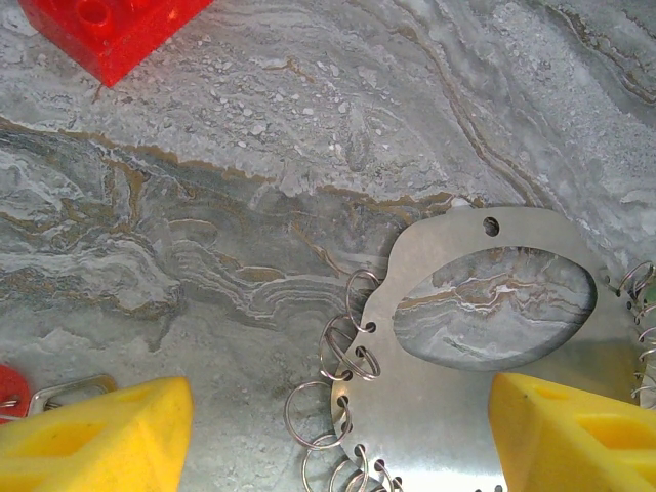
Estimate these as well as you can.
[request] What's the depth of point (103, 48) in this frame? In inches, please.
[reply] 5
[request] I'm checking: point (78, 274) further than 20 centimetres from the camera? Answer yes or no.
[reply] no
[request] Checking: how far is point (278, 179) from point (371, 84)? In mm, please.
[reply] 63
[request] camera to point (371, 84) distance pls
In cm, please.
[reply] 18
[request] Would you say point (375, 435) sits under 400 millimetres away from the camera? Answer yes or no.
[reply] yes
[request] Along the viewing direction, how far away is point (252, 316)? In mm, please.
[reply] 142
